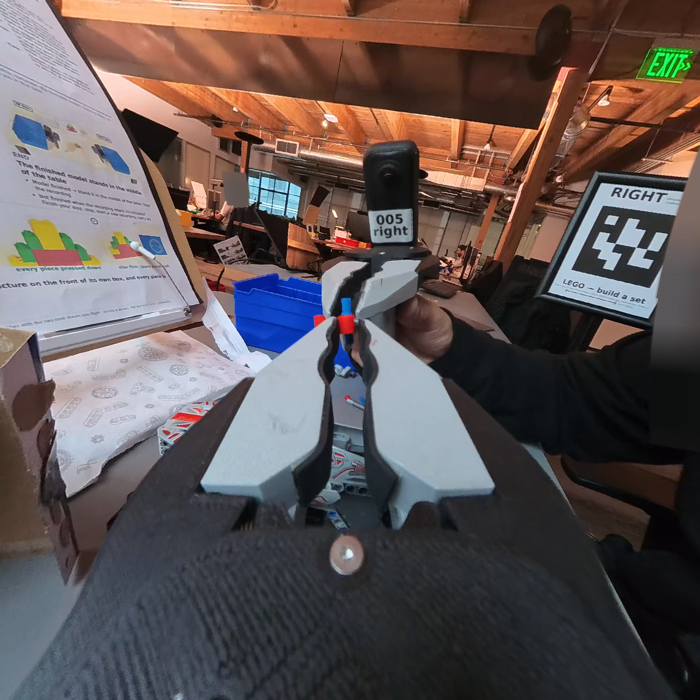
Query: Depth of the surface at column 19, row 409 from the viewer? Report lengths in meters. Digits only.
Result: 0.111
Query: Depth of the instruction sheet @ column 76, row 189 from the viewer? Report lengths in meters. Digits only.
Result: 0.291
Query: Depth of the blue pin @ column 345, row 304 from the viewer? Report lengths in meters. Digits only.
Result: 0.149
